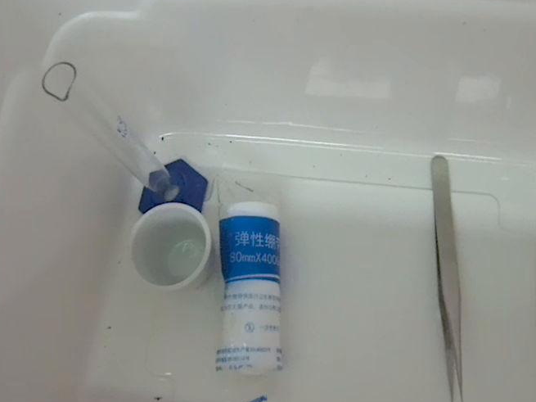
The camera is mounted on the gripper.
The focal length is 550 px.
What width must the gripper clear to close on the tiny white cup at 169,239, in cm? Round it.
4 cm, roughly.
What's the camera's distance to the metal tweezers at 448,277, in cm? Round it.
31 cm, roughly.
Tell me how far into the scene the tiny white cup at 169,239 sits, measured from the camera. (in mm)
It's 304 mm away.
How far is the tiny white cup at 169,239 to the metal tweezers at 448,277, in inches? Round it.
Just about 6 in.
